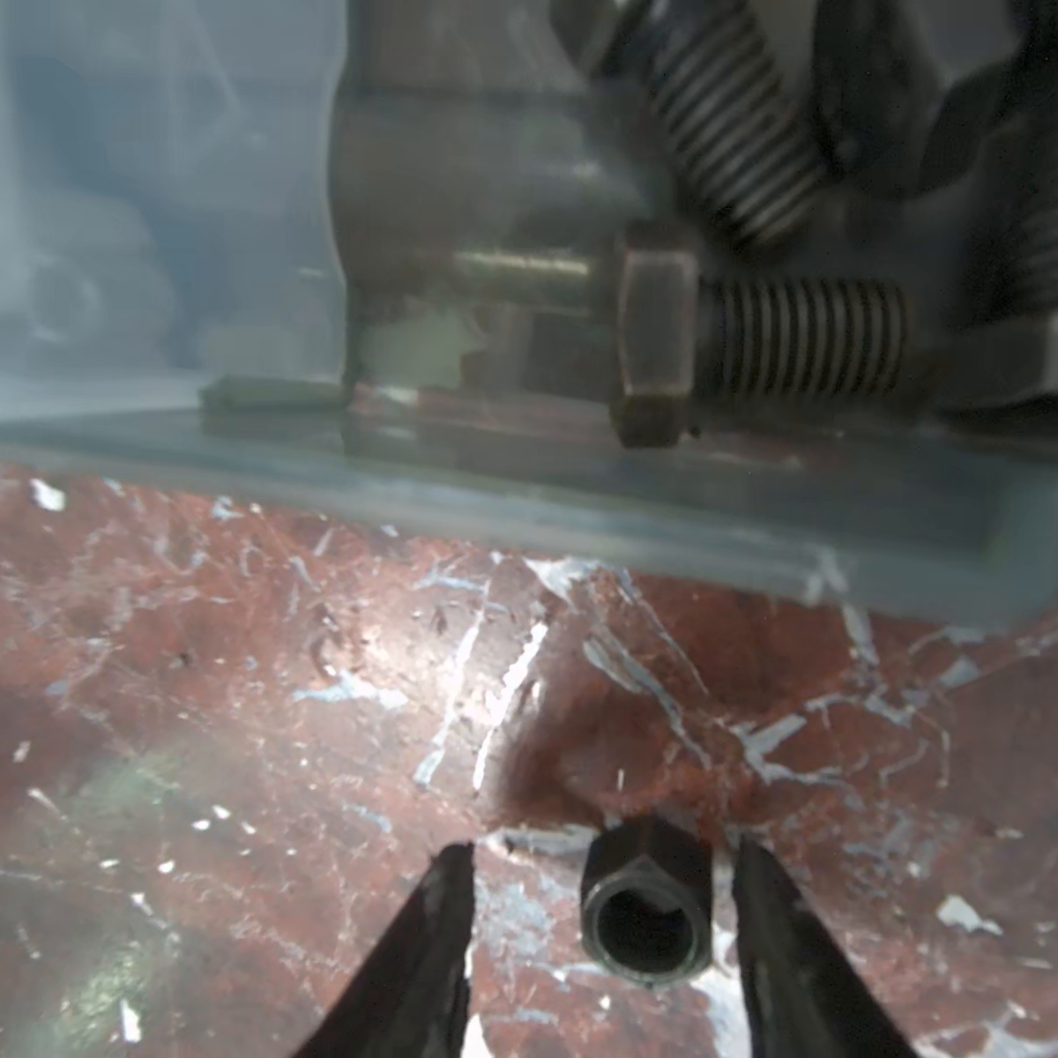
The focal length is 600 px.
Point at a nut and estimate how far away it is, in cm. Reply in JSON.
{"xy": [645, 894], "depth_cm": 9.7}
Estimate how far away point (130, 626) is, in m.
0.113
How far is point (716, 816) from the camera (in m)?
0.099
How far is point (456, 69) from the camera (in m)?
0.081
